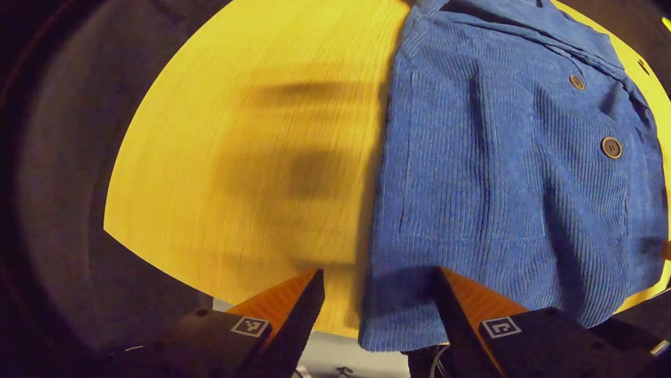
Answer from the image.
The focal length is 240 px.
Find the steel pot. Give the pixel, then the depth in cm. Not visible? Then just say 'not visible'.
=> not visible
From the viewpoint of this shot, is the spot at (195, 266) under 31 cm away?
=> yes
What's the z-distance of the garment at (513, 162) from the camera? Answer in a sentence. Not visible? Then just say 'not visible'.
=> That's 13.4 cm.
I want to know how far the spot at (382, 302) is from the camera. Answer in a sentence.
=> It's 13.5 cm away.
